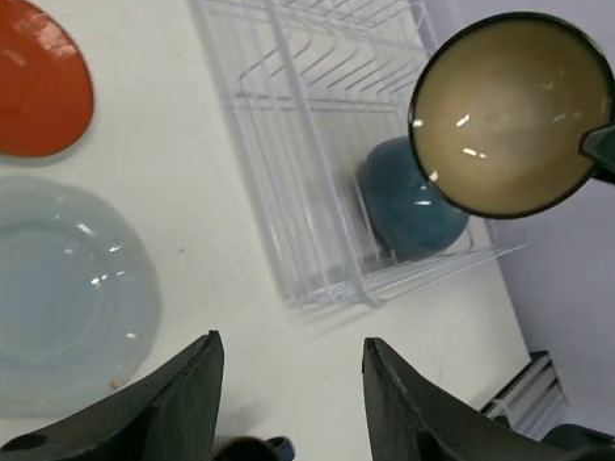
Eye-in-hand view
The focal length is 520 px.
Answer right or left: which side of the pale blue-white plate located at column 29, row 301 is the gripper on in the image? right
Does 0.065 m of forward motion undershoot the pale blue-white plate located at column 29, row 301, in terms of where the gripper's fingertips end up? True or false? true
